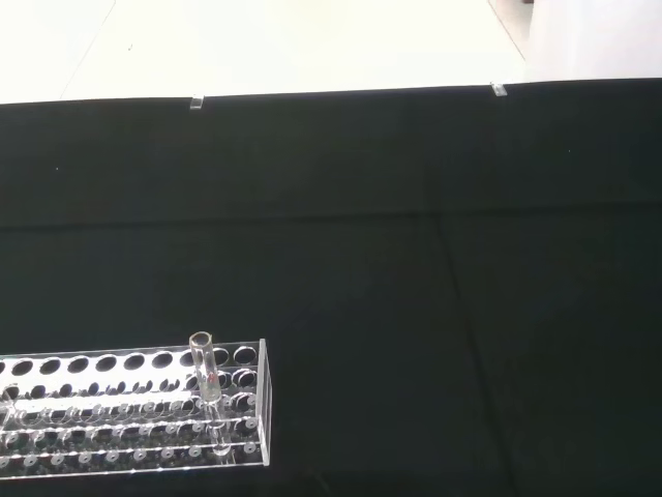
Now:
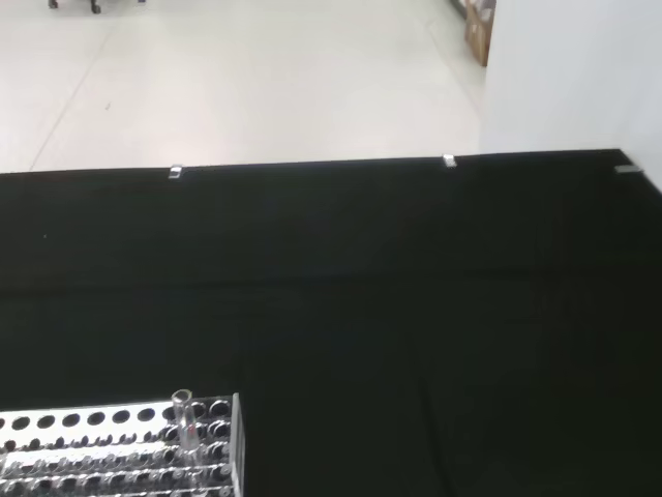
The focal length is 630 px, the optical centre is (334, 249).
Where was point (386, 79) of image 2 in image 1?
[420, 15]
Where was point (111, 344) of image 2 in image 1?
[125, 284]
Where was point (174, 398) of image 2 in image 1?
[192, 341]
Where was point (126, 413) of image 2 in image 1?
[140, 359]
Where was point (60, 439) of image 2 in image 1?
[66, 386]
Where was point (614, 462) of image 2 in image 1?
out of view
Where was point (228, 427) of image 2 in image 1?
[254, 376]
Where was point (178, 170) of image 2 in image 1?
[200, 100]
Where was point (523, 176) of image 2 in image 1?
[582, 105]
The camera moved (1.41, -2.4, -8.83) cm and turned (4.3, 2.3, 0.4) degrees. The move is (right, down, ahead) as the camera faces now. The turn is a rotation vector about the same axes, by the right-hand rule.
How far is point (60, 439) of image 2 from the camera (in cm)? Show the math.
In image 1: (66, 386)
Lens distortion: small
Without the rotation = (66, 386) rotated by (-4.3, -2.3, -0.4) degrees = (31, 442)
Disparity in x = 31 - 60 = -29 px
Pixels from centre = 31 - 334 = -303 px
Depth = (focal length * move right - pixels from centre * move ahead) / disparity = (630 * 1.41 - (-303) * (-8.83)) / (-29) = (888.3 - 2675.49) / (-29) = -1787.19 / (-29) = 61.6 cm
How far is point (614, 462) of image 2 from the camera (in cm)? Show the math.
In image 1: out of view, so can't triangulate
Depth by eye: about 65.5 cm
